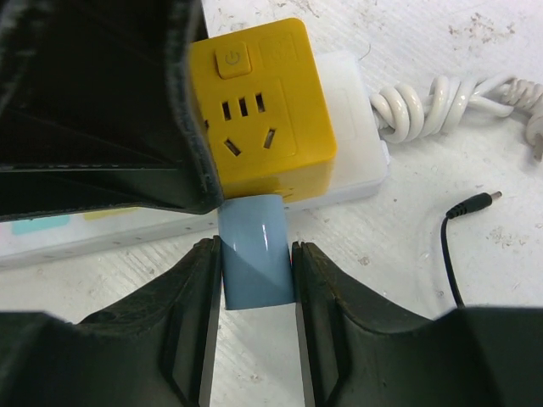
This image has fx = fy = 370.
what is distance of the blue plug to the camera 136mm
How wide is the blue plug from the gripper's point of view? 25mm
I need the length of the blue plug. 40mm
